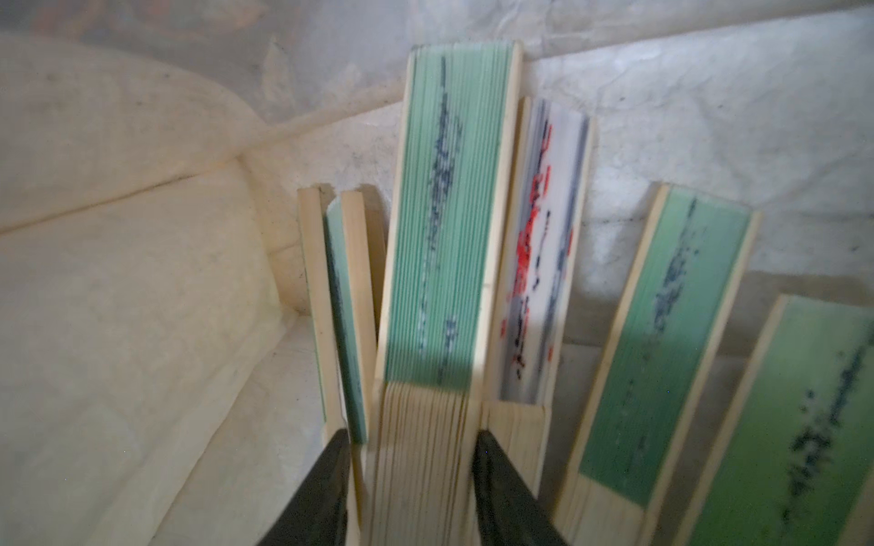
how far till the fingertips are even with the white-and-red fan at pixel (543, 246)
approximately 38 mm
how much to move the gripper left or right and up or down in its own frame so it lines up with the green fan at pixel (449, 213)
right 8 mm; up 60 mm
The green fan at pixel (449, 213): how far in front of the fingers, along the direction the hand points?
approximately 33 mm
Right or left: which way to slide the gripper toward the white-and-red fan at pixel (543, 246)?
right
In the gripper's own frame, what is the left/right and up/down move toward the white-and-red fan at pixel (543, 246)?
right 41 mm; up 48 mm
